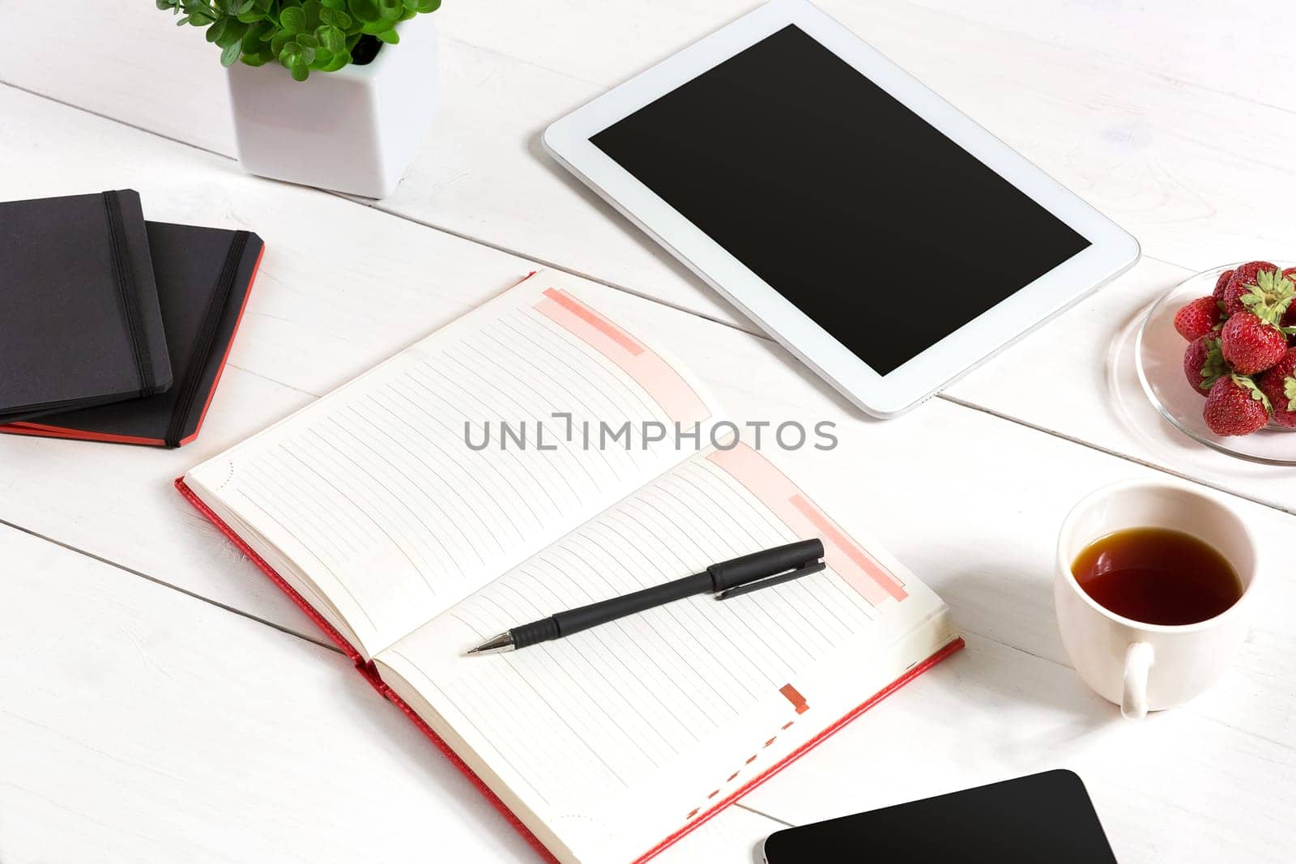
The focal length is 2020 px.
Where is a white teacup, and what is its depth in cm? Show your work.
Pixel: (1140, 644)
Opposite edges: (1140, 717), (1157, 483)
Size in the image = √((1157 - 1140)² + (717 - 483)²) = 235 px
True size ≈ 8.9 cm
Depth = focal length · true size / size in the image = 2020 · 8.9 / 235 = 76.5 cm
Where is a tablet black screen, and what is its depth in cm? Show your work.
Pixel: (840, 196)
Opposite edges: (654, 103), (1023, 285)
Size in the image = √((1023 - 654)² + (285 - 103)²) = 411 px
True size ≈ 19.4 cm
Depth = focal length · true size / size in the image = 2020 · 19.4 / 411 = 95.3 cm
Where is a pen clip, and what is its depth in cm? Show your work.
Pixel: (771, 580)
Opposite edges: (716, 597), (826, 565)
Size in the image = √((826 - 716)² + (597 - 565)²) = 115 px
True size ≈ 4.6 cm
Depth = focal length · true size / size in the image = 2020 · 4.6 / 115 = 80.8 cm
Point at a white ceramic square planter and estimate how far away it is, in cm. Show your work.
Pixel: (340, 116)
Opposite edges: (239, 146), (436, 90)
Size in the image = √((436 - 239)² + (146 - 90)²) = 205 px
True size ≈ 9.5 cm
Depth = focal length · true size / size in the image = 2020 · 9.5 / 205 = 93.6 cm
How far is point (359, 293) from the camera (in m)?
0.928
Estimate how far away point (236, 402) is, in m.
0.888
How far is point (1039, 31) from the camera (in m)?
1.046
